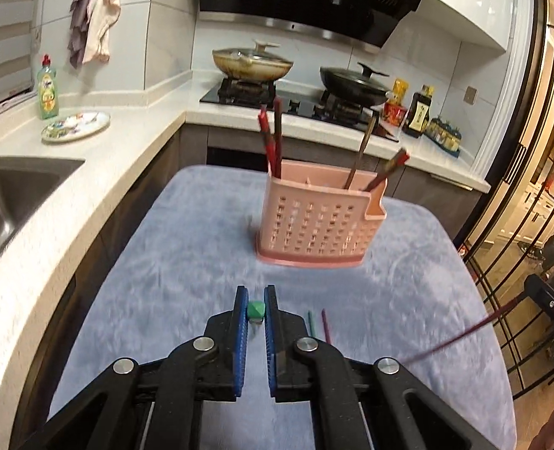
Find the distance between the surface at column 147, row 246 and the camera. 14.8 in
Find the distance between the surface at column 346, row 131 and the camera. 33.4 in
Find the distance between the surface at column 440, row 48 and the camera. 40.2 in
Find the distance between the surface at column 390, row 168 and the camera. 12.3 in
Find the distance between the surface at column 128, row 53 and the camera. 22.8 in
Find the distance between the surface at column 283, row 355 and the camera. 2.9 in
